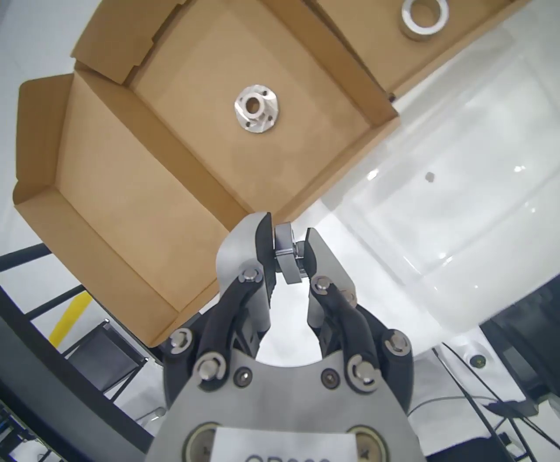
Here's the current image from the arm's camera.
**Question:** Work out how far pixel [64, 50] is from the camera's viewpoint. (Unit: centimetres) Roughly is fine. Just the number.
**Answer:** 33

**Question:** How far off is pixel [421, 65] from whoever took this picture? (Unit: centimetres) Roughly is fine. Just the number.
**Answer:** 22

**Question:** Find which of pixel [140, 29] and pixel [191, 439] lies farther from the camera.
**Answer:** pixel [140, 29]

